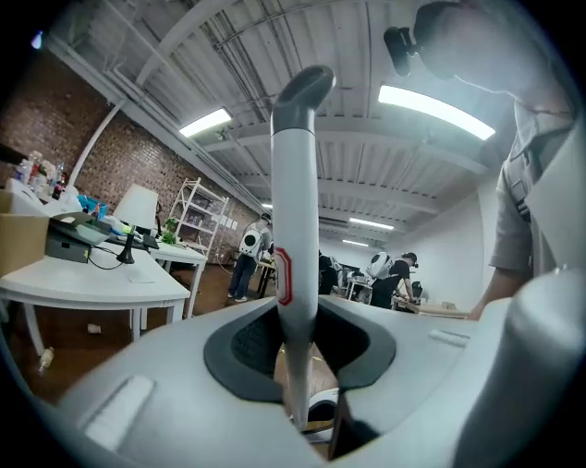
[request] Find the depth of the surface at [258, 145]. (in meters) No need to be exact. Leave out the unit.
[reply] 2.6
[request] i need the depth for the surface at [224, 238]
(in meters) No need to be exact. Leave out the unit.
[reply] 4.4
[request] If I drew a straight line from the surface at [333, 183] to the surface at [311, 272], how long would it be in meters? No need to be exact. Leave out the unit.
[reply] 3.5
